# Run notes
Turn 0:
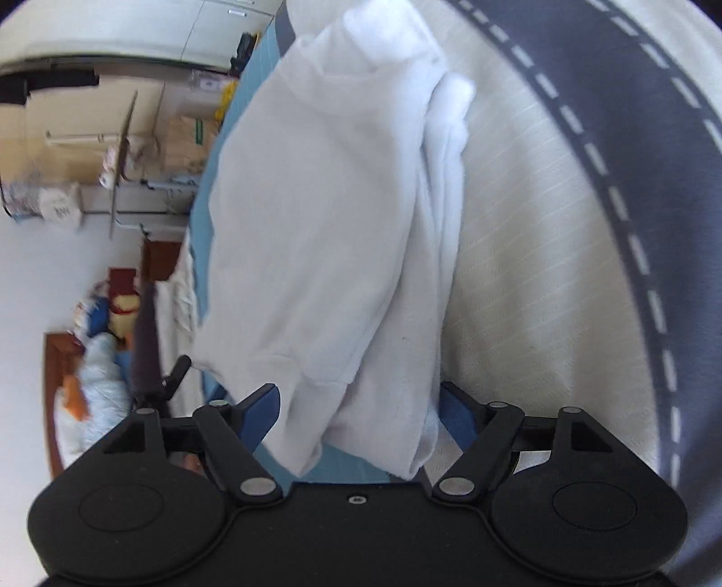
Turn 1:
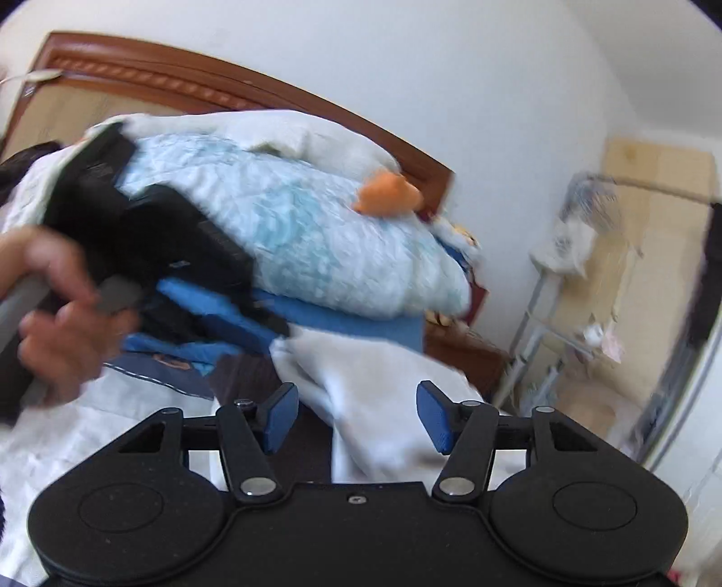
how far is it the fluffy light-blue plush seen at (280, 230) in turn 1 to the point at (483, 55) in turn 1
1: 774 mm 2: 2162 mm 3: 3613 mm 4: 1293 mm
4: 1293 mm
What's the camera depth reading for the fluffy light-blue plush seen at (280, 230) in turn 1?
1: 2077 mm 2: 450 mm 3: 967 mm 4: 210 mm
2: 450 mm
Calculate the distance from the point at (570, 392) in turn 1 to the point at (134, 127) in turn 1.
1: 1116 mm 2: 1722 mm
2: 1722 mm
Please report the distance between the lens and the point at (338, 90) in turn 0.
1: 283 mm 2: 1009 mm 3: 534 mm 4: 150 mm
4: 150 mm
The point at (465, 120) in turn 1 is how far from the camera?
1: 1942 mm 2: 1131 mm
2: 1131 mm
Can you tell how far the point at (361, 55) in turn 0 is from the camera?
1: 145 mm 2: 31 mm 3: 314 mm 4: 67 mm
1: 145 mm
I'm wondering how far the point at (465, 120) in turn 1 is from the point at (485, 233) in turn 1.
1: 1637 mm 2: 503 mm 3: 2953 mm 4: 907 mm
2: 503 mm
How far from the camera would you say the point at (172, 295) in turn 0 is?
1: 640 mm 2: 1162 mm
1: 640 mm
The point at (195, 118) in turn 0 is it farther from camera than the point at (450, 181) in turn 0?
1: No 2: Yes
2: Yes
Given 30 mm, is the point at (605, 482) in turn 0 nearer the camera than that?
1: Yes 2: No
2: No
